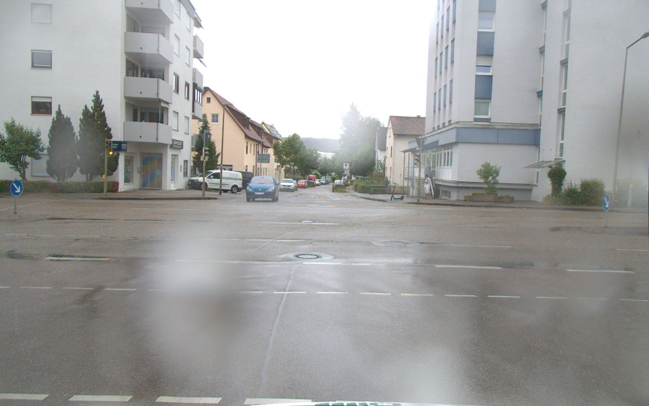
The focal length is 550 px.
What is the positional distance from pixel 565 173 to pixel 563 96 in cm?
525

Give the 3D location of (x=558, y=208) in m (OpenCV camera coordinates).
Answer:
(12.10, 0.44, 28.90)

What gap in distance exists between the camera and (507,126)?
36.9 meters

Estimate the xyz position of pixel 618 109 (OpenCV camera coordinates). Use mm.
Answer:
(16817, -5028, 31751)

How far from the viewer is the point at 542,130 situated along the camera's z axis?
35849 millimetres

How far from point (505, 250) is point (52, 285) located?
10995mm

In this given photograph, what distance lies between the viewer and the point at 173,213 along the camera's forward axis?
2294 cm

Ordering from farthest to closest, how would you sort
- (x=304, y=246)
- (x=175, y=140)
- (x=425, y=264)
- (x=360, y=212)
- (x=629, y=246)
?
1. (x=175, y=140)
2. (x=360, y=212)
3. (x=629, y=246)
4. (x=304, y=246)
5. (x=425, y=264)

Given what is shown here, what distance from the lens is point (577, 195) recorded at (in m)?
30.3

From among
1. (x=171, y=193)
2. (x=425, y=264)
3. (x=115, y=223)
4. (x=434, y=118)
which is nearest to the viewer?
(x=425, y=264)

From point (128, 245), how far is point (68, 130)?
20026 millimetres

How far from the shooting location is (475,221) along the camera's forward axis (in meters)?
22.1

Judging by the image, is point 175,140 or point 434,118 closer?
point 175,140

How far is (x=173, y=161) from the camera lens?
142 feet

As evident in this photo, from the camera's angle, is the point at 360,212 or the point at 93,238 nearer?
the point at 93,238

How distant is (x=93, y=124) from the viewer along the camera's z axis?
1306 inches

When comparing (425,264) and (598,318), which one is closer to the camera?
(598,318)

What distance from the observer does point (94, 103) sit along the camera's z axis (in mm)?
33305

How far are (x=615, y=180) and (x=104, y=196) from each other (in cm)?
2832

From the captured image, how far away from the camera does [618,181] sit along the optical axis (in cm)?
3192

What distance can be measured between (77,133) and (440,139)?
2596 cm

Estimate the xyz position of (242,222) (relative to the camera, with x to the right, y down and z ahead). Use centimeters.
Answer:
(-327, 79, 2034)

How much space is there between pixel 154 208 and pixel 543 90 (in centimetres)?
2571
